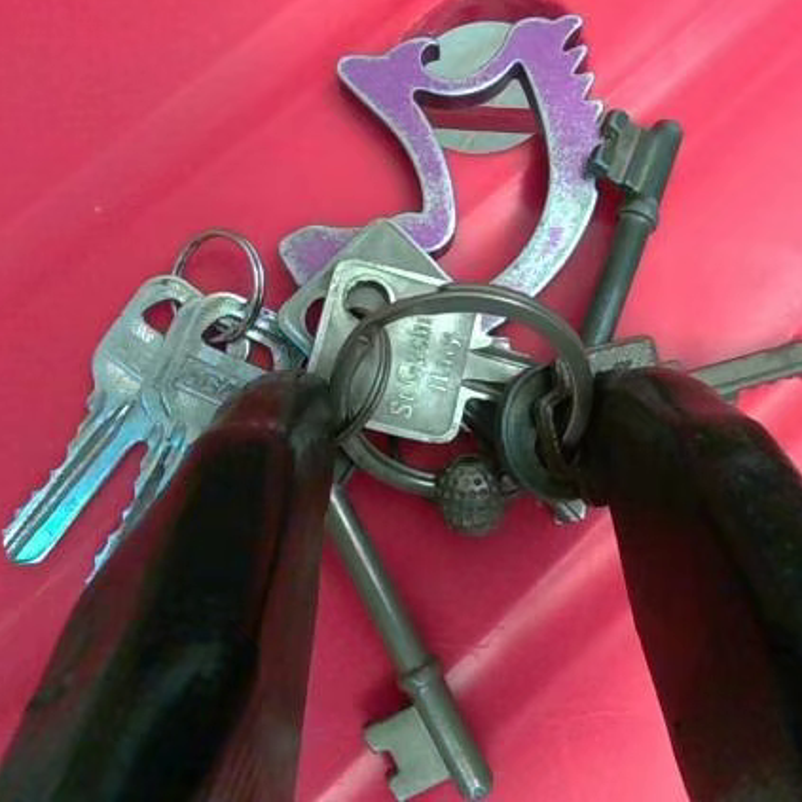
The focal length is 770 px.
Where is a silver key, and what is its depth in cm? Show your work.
Pixel: (116, 423)
Endpoints: (37, 562), (180, 279)
Size in pixels = √((180 - 37)² + (562 - 279)²) = 317 px
Physical size ≈ 4.6 cm
Depth = focal length · physical size / size in pixels = 770 · 4.6 / 317 = 11.2 cm
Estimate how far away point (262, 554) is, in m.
0.064
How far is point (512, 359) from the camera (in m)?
0.118
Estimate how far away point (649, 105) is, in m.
0.127
